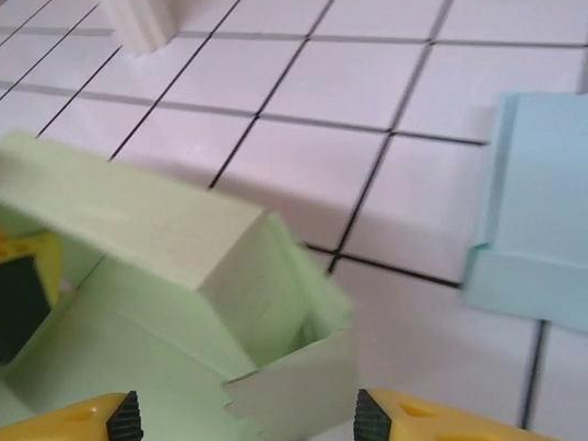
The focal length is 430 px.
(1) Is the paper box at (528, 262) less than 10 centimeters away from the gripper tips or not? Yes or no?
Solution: no
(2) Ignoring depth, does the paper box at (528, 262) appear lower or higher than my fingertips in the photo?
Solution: higher
